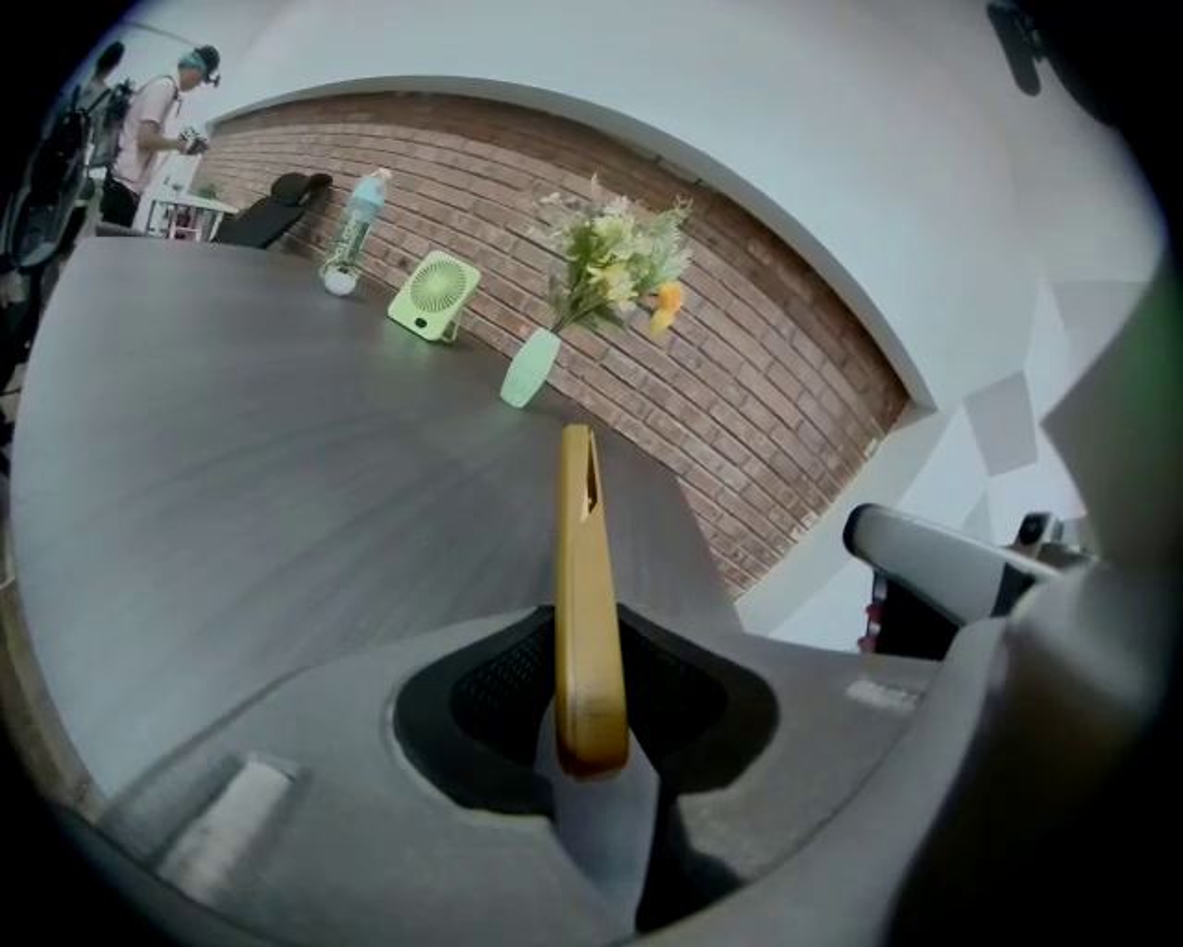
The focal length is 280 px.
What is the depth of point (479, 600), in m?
0.144
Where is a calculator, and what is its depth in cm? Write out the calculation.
Location: (583, 555)
Endpoints: (555, 602), (616, 602)
Apparent span = 616 - 555 = 61 px
Real span ≈ 2.2 cm
Depth = focal length × real span / apparent span = 280 × 2.2 / 61 = 10.1 cm
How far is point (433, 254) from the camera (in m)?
0.430
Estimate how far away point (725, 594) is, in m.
0.325
